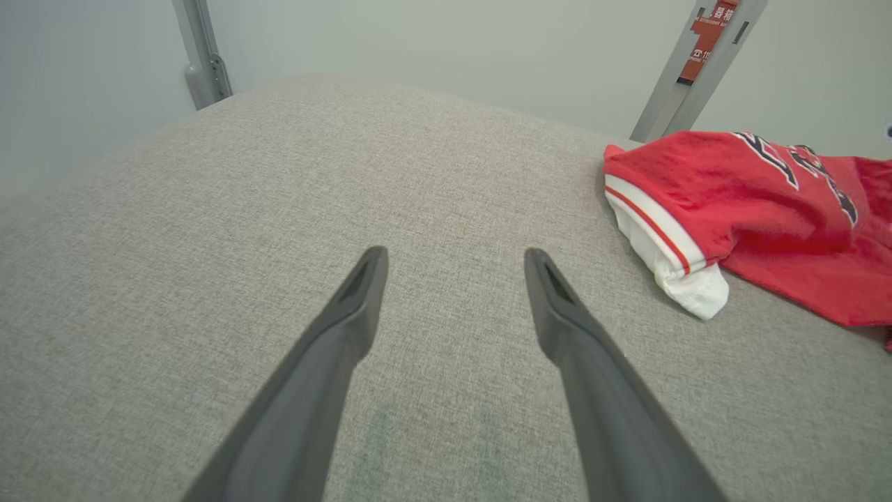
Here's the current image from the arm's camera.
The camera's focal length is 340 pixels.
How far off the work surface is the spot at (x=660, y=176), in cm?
4.6 cm

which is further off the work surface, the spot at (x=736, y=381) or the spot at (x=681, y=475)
the spot at (x=681, y=475)

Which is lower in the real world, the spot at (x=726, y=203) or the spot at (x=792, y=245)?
the spot at (x=792, y=245)

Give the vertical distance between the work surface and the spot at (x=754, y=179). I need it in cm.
5.9 cm

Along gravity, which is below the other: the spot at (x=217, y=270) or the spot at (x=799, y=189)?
the spot at (x=217, y=270)

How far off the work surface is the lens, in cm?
16.6 cm

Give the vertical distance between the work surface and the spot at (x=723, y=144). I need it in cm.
7.0 cm

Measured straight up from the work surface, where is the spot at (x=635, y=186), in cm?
3.2 cm

